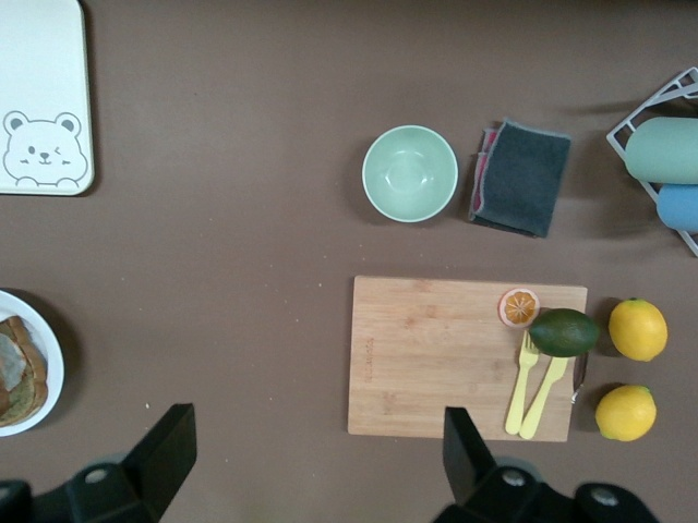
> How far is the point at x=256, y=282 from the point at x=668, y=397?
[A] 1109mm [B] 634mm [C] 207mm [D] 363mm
[B]
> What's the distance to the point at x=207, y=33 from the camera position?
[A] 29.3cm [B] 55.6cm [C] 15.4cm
[B]
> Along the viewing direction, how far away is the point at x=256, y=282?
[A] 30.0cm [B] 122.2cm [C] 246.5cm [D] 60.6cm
[D]
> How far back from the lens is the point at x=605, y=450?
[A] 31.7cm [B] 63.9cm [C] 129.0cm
[B]
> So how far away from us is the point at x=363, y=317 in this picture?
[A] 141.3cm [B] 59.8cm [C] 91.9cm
[B]
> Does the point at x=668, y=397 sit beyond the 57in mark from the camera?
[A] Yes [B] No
[B]
